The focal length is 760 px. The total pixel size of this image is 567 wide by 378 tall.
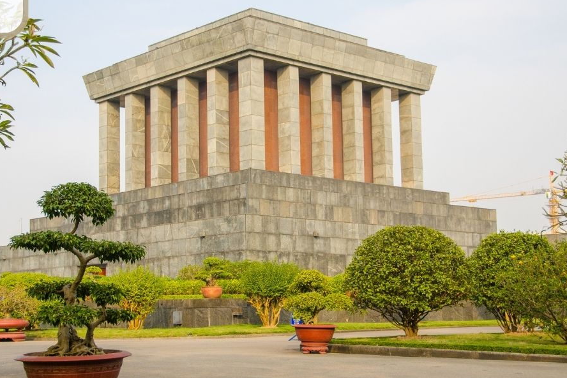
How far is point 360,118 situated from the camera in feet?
157

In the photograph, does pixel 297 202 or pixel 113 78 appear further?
pixel 113 78

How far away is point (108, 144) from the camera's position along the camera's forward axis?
50793 mm

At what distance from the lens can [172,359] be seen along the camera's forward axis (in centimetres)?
1546

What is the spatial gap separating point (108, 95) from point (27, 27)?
44.5 meters

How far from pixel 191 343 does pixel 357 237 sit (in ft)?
62.6

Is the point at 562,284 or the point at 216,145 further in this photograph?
the point at 216,145

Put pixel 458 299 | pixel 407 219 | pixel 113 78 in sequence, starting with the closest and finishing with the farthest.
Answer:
pixel 458 299 < pixel 407 219 < pixel 113 78

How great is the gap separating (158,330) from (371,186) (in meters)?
18.9

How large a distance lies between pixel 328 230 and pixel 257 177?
490 cm

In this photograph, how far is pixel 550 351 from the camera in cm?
1540

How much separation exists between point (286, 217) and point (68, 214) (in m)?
27.2

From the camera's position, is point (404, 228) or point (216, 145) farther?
point (216, 145)

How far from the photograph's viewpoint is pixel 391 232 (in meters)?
19.8

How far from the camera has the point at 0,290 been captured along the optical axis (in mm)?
25257

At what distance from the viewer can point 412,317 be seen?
19.6 meters

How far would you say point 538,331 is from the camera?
21333mm

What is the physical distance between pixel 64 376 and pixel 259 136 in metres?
33.8

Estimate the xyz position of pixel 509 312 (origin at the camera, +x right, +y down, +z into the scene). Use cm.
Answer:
(625, 342, 2130)

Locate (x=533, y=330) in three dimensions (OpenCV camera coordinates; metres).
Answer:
(6.97, 3.95, 21.47)

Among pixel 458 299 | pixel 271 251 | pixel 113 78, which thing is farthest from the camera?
pixel 113 78

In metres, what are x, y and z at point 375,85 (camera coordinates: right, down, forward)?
(5.96, -6.67, 49.63)

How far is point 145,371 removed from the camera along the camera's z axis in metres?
13.1
